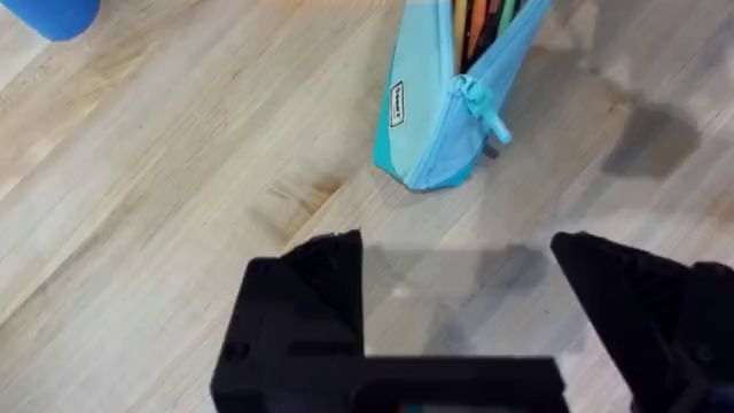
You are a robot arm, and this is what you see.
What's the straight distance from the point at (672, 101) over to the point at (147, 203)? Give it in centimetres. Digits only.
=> 45.0
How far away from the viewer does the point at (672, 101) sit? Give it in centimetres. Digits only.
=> 33.6
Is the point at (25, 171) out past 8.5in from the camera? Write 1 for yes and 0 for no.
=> 1
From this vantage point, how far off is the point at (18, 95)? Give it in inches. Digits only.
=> 16.1
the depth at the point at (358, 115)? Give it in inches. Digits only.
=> 14.3
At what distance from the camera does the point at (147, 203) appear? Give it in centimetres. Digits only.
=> 37.2
